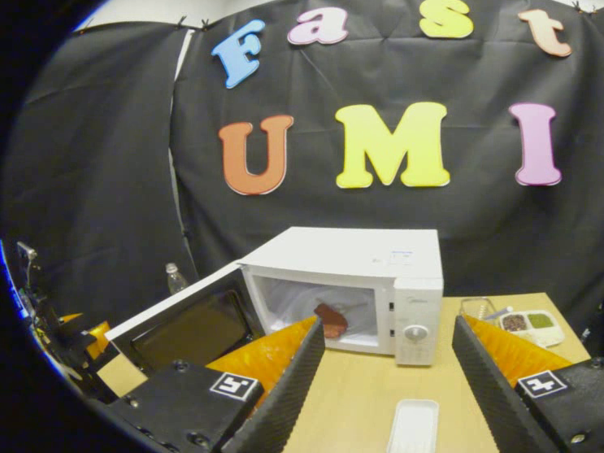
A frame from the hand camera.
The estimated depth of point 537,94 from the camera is 19 inches.
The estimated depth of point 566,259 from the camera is 22 inches.
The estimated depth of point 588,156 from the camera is 17 inches.
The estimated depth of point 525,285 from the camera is 26 inches.
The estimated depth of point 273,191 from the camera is 36 inches.
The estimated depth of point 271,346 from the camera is 5 inches.
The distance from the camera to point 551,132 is 19 inches.
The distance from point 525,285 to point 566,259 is 8 inches.
